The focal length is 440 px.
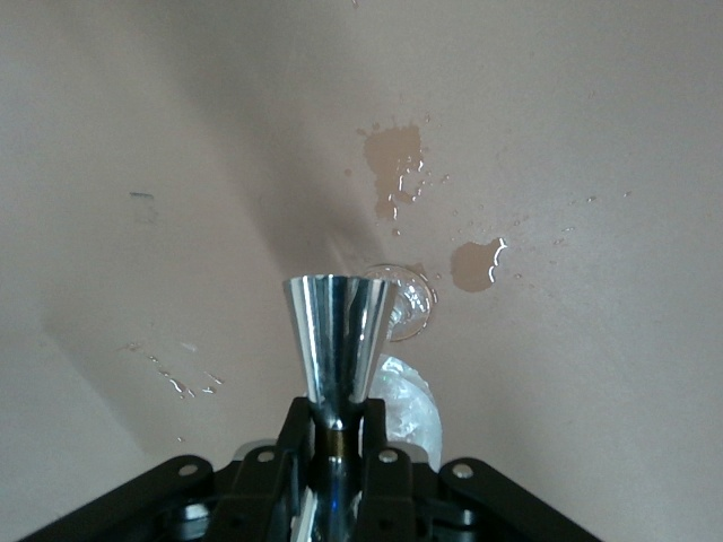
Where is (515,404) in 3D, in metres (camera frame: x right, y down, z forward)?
(0.131, 0.112, 0.378)

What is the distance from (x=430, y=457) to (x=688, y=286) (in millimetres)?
228

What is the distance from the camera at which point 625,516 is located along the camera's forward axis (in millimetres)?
417

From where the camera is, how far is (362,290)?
0.139 meters

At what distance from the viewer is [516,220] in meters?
0.311

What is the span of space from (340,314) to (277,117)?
8.36 inches

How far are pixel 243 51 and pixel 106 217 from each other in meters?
0.178

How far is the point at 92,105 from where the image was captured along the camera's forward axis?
12.48 inches

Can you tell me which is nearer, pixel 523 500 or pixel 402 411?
pixel 523 500

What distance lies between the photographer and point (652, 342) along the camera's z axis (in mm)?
337

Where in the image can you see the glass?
(409,409)

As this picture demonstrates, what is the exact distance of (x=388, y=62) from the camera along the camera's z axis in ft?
0.918

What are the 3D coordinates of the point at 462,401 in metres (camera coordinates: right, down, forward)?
(0.086, 0.110, 0.384)

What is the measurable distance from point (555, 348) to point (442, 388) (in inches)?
3.92

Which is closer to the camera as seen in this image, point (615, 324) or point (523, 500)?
point (523, 500)

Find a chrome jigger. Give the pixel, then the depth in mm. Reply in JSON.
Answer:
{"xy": [336, 333], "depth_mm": 139}

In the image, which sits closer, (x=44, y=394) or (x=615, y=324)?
(x=615, y=324)

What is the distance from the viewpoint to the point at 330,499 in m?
0.138

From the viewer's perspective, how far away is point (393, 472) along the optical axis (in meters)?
0.111
